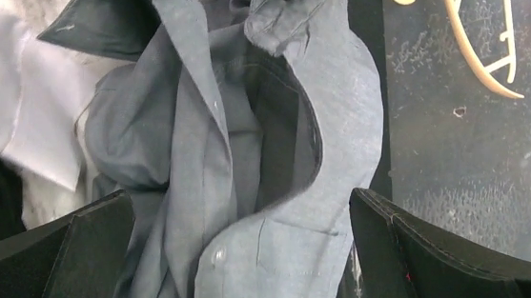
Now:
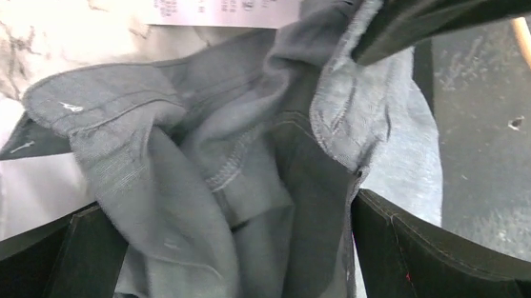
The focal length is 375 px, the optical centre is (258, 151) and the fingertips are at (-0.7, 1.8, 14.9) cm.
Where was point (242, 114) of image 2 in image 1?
[220, 35]
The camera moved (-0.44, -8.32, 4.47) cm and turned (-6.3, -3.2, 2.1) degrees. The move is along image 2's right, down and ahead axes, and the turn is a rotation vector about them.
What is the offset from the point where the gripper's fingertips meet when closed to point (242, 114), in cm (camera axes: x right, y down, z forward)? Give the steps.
In image 1: (220, 35)
Lens distortion: small
With the camera's turn undone = (220, 35) rotated by (6.3, 3.2, -2.1) degrees = (235, -10)
Disparity in y = -10 - 114 = -124 px
Pixels from centre = -10 - 151 = -161 px
Depth = (focal length × move down - pixels from centre × move ahead) / disparity = (375 × (-8.32) - (-161) × 4.47) / (-124) = (-3120 - (-719.67)) / (-124) = -2400.33 / (-124) = 19.4 cm
Right of the camera = (x - centre x) × depth / focal length = (242 - 258) × 19.4 / 375 = -0.8 cm
Down from the camera = (y - centre y) × depth / focal length = (114 - 151) × 19.4 / 375 = -1.9 cm
Offset = (right, down, depth) - fingertips = (-0.8, -1.9, 19.4) - (-0.7, 1.8, 14.9) = (-0.1, -3.7, 4.5) cm
Would closing now pinch that exact spot? no
